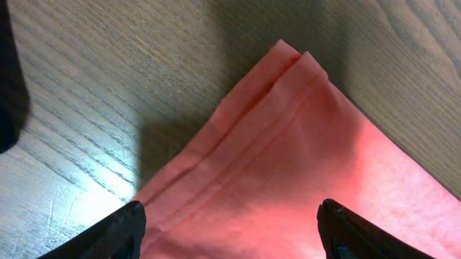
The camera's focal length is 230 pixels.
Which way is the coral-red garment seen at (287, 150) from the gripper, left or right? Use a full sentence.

Horizontally, the coral-red garment seen at (287, 150) is offset from the gripper to the right.

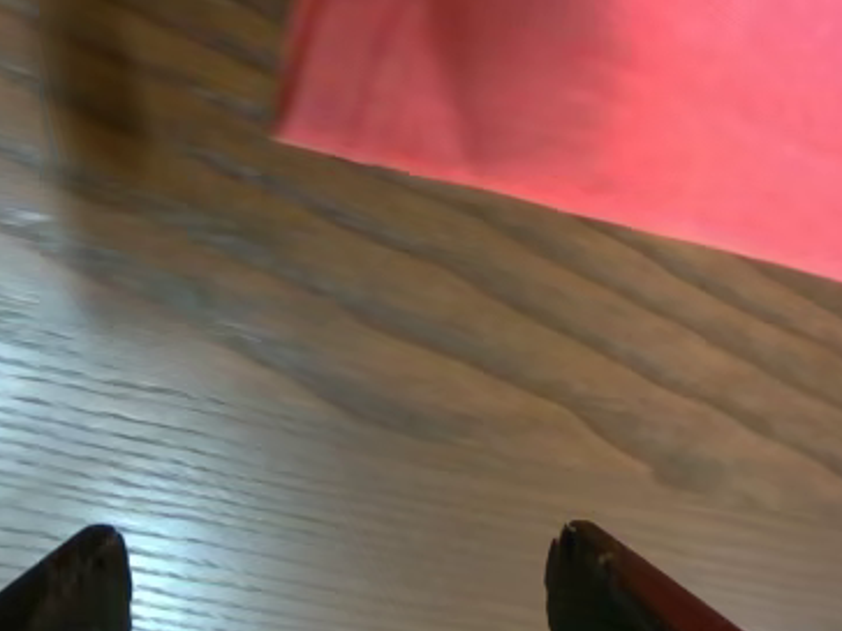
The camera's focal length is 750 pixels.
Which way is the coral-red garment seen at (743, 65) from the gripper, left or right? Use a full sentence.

Horizontally, the coral-red garment seen at (743, 65) is offset from the gripper to the right.

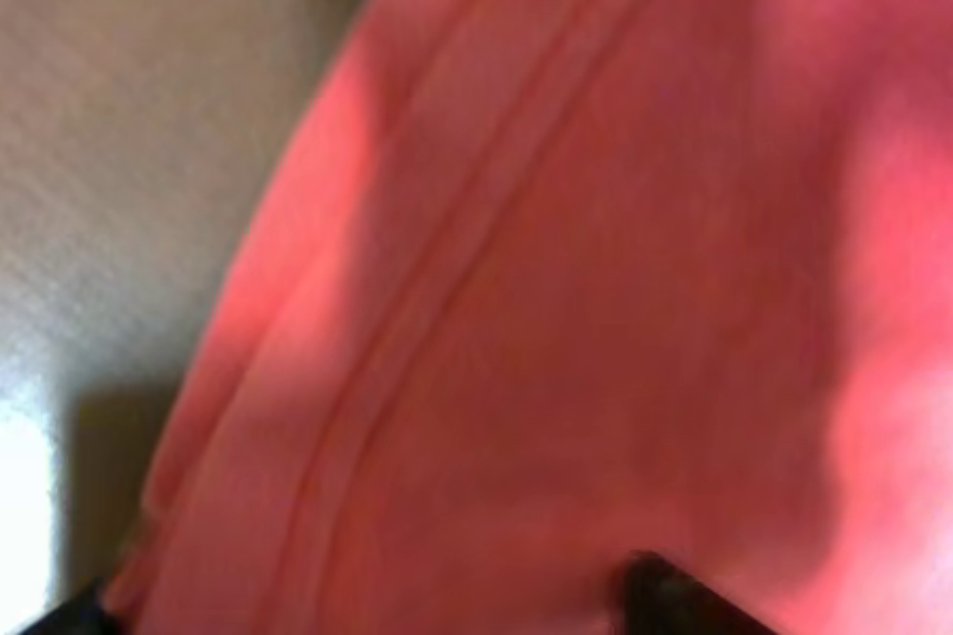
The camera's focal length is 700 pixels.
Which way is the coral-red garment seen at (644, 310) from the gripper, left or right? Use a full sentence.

Horizontally, the coral-red garment seen at (644, 310) is offset from the gripper to the right.

